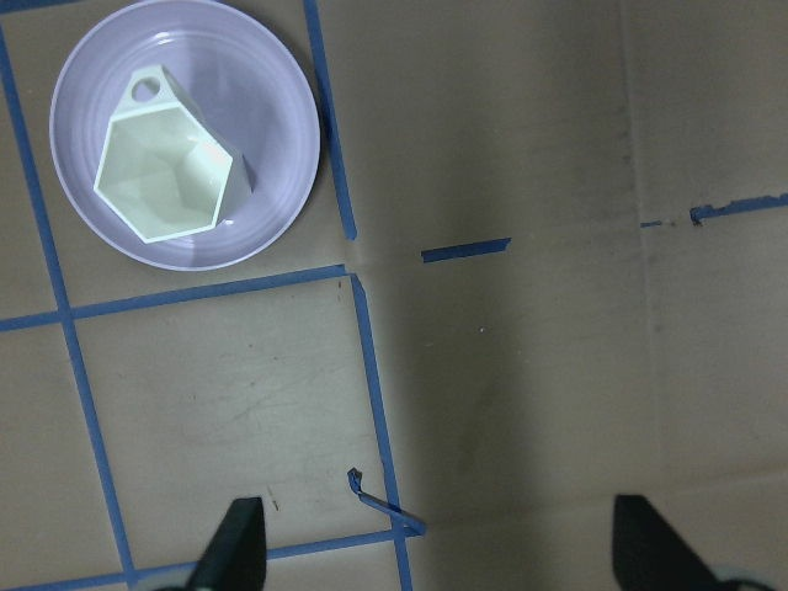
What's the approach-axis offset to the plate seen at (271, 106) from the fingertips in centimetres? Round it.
30 cm
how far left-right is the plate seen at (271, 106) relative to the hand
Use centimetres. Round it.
11 cm left
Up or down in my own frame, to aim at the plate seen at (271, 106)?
up
